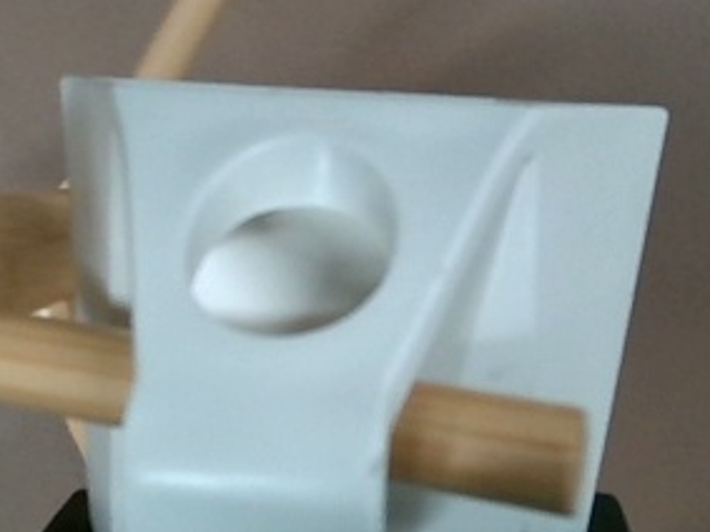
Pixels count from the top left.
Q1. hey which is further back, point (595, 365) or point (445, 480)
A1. Farther: point (595, 365)

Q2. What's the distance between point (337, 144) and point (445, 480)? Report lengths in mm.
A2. Somewhere around 40 mm.

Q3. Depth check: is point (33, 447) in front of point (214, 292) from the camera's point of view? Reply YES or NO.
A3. NO

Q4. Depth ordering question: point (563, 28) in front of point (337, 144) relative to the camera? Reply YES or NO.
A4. NO

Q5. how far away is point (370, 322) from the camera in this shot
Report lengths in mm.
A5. Roughly 101 mm.

